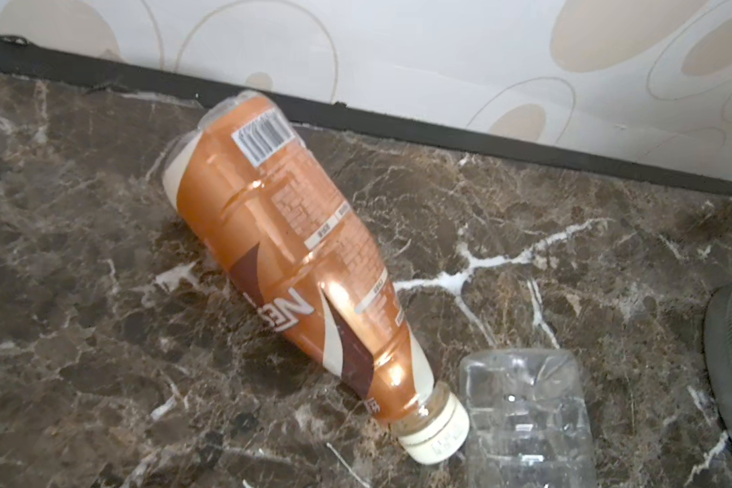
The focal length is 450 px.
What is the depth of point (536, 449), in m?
0.197
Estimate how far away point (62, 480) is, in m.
0.162
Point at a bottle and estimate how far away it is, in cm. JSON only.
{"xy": [252, 192], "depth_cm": 16.6}
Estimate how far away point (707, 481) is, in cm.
29.7
